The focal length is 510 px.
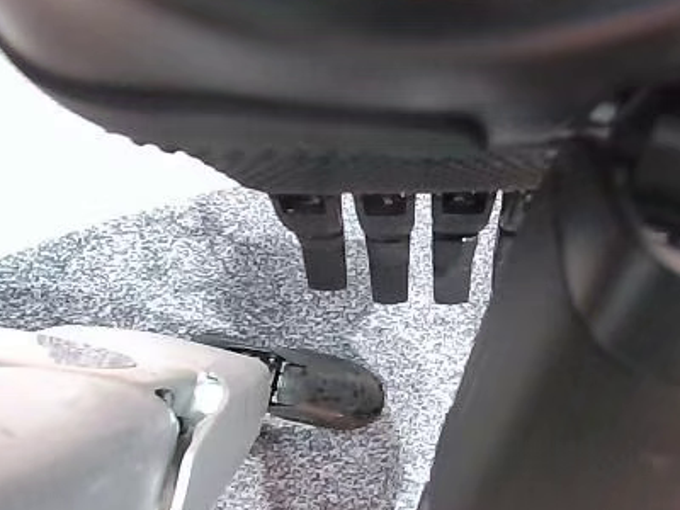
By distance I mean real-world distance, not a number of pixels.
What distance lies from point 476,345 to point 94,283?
1.501 feet

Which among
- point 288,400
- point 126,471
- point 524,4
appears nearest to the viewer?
point 524,4

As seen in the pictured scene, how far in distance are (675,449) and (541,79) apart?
0.04 m

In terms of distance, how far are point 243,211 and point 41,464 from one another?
392 millimetres

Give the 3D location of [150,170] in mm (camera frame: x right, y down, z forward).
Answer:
(-163, -70, 493)

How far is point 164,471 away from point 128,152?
0.39 meters

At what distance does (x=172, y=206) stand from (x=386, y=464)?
1.003ft

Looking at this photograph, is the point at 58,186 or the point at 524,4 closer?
the point at 524,4

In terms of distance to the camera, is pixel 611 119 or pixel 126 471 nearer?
pixel 611 119

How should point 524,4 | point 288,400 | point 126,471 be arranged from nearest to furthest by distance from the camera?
point 524,4
point 126,471
point 288,400

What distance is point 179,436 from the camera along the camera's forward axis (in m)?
0.17

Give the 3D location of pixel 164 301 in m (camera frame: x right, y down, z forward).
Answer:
(-0.151, 0.043, 0.470)

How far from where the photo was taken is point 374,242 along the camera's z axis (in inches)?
7.25

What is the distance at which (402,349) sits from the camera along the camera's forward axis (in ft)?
1.61

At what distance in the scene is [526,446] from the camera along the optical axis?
0.184 ft

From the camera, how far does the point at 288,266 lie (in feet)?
1.61

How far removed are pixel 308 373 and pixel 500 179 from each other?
15.40 inches

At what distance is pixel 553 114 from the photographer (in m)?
0.05

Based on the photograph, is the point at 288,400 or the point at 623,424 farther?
the point at 288,400

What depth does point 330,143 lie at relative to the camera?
6.5 cm

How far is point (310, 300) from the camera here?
1.599 feet

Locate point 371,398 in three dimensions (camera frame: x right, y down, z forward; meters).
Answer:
(0.029, 0.134, 0.467)

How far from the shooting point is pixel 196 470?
0.18m
